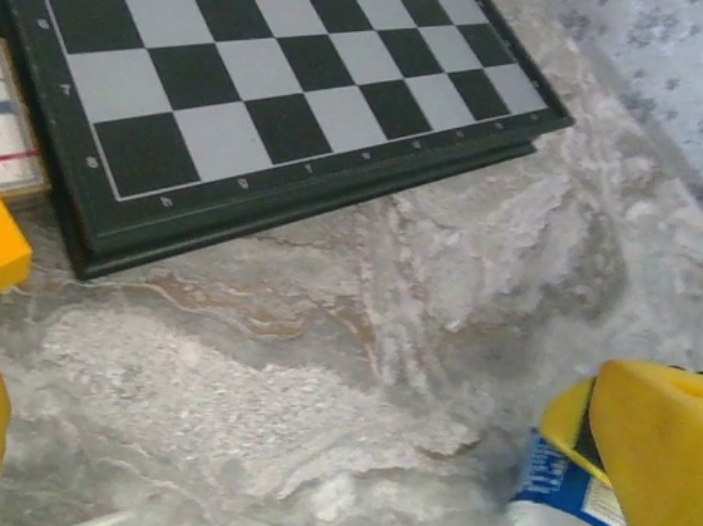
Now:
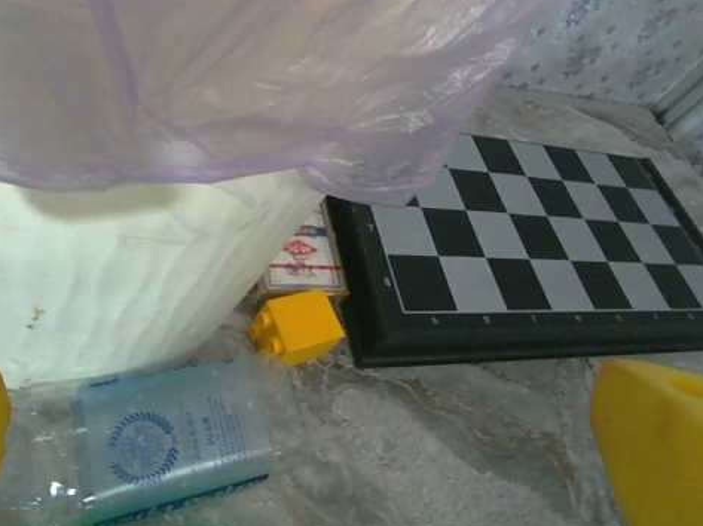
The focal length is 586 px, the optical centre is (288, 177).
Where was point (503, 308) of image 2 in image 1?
[266, 163]
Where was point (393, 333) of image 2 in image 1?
[105, 231]
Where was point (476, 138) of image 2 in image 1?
out of view
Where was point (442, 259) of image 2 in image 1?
[178, 114]
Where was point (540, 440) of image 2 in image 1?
[334, 307]
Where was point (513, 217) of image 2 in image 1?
[282, 42]
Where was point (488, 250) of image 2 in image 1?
[246, 91]
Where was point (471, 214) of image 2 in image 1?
[223, 47]
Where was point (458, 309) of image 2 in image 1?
[201, 179]
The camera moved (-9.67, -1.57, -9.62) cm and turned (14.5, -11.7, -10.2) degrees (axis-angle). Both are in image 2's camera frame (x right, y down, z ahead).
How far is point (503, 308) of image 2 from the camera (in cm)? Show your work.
Same point in image 1: (266, 163)
Lens distortion: small
With the camera's turn undone = (266, 163) rotated by (-14.5, 11.7, 10.2) degrees = (377, 321)
Parallax in x = 377 − 503 = -126 px
Pixels from centre = 377 − 288 = 89 px
Depth = (focal length × move right − pixels from centre × move ahead) ÷ parallax = (586 × (-9.67) − 89 × (-9.62)) ÷ (-126) = (-5666.62 − (-856.18)) ÷ (-126) = -4810.44 ÷ (-126) = 38.2 cm
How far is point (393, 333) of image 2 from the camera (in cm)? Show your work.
Same point in image 1: (105, 231)
Lens distortion: small
With the camera's turn undone = (105, 231) rotated by (-14.5, 11.7, 10.2) degrees = (204, 357)
Parallax in x = 204 − 393 = -189 px
Pixels from centre = 204 − 288 = -84 px
Depth = (focal length × move right − pixels from centre × move ahead) ÷ parallax = (586 × (-9.67) − (-84) × (-9.62)) ÷ (-189) = (-5666.62 − 808.08) ÷ (-189) = -6474.7 ÷ (-189) = 34.3 cm
